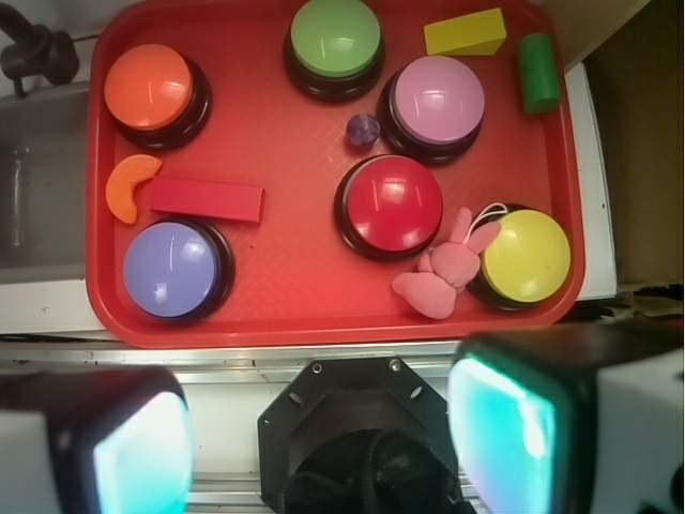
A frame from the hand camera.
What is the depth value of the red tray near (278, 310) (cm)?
29.2cm, roughly.
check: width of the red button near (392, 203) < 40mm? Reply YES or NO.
NO
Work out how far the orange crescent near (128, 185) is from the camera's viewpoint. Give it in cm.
It's 28.1cm away.
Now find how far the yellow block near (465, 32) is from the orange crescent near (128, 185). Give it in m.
My estimate is 0.313m.
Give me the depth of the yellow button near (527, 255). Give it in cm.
Roughly 26.6cm from the viewpoint.
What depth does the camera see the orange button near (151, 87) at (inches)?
Approximately 10.3in.
